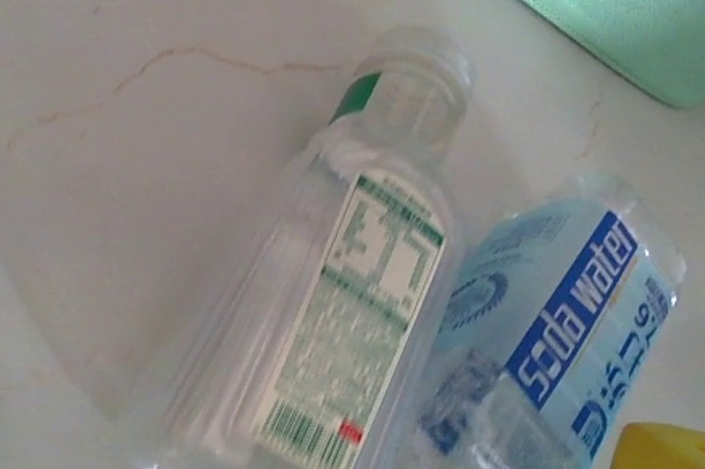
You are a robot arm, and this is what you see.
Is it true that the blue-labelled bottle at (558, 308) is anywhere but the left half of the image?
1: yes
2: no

1

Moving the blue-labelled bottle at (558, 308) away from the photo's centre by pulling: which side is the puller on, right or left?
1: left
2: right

2

